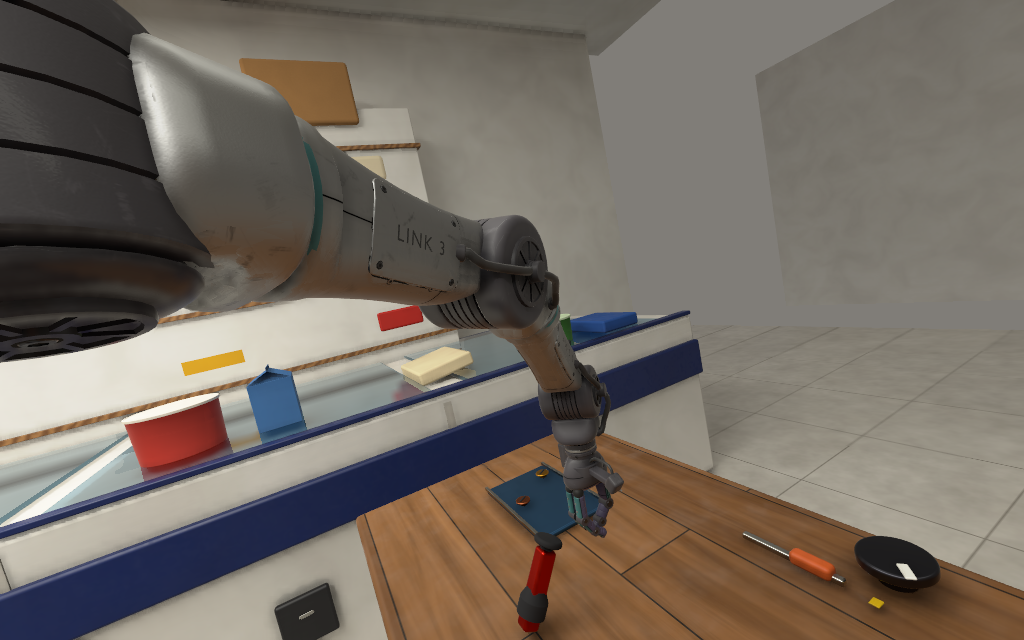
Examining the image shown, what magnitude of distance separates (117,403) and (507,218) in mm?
2618

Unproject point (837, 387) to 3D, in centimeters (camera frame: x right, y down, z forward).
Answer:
(228.6, 47.4, 292.3)

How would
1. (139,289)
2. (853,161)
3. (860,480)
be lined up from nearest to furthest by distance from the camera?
(139,289) < (860,480) < (853,161)

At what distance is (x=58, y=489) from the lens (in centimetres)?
135.9

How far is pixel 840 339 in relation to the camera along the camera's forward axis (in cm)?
396.3

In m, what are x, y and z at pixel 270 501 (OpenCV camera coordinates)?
(-0.739, 0.555, 1.273)

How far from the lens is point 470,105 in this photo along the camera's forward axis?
10.642ft

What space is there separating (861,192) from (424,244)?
645.9 centimetres

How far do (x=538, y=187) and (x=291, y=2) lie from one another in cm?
205.4

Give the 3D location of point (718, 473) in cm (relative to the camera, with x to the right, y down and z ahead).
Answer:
(108.3, 80.5, 218.2)

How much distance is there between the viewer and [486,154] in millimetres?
3307

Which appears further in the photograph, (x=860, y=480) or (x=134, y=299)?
(x=860, y=480)

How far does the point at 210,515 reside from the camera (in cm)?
122.6

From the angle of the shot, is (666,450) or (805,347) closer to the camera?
(666,450)

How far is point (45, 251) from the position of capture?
8.8 centimetres

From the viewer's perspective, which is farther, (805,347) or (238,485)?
(805,347)

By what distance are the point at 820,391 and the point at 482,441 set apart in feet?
8.632

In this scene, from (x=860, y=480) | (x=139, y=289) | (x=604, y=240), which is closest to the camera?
(x=139, y=289)

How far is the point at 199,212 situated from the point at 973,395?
3.656 metres

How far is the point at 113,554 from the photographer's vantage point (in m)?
1.116

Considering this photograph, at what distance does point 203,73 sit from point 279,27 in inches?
133.93

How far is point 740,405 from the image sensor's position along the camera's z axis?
2.958 m

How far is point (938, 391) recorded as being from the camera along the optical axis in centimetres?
256.8
